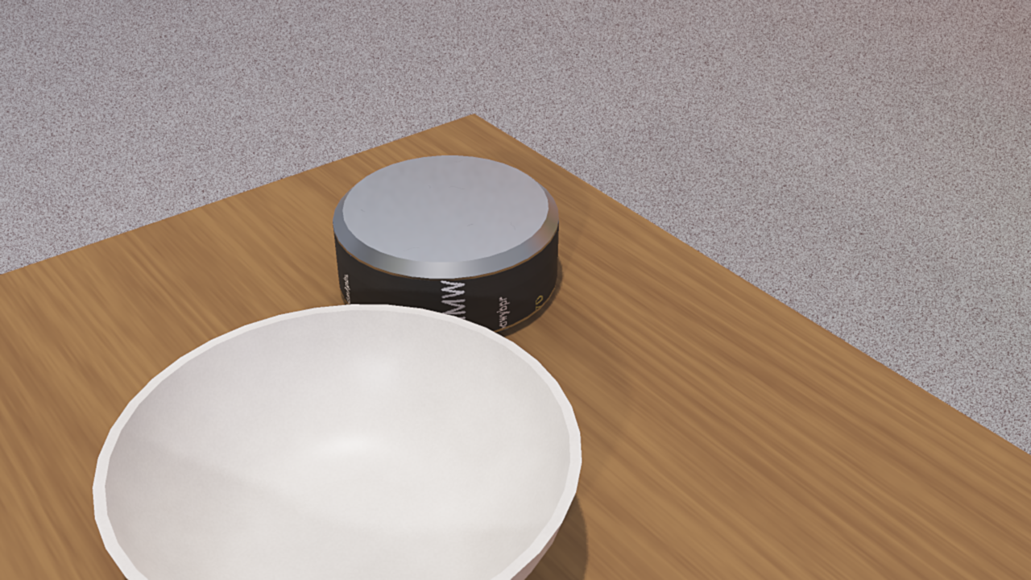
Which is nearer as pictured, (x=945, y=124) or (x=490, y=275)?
(x=490, y=275)

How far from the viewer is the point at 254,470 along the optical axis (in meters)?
0.352

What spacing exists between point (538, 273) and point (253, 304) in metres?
0.111

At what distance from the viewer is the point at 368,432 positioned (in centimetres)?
36.6

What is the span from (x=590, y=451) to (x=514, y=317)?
0.221ft

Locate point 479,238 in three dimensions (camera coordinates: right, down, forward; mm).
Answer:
(-13, -19, 411)

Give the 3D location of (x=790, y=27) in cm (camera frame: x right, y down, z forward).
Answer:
(53.6, -51.1, 223.0)

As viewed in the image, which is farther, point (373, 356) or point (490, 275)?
point (490, 275)

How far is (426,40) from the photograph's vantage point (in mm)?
2171

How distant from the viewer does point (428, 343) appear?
36.4 centimetres

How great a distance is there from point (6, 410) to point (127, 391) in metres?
0.040

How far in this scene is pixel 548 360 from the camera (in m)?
0.410

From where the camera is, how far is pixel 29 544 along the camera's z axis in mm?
339

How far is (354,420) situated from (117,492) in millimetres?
83

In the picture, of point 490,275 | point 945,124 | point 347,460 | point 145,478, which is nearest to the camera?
point 145,478

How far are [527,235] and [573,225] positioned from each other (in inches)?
2.94

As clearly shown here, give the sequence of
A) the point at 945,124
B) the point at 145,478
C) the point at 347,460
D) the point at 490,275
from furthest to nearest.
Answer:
the point at 945,124 → the point at 490,275 → the point at 347,460 → the point at 145,478

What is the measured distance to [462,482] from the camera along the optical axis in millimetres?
351

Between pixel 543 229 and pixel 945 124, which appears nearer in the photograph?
pixel 543 229

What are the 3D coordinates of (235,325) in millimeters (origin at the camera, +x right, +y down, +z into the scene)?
(-104, 13, 427)

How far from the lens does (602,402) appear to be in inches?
15.43

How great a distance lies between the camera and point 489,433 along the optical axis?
0.353m

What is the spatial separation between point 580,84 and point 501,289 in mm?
1654
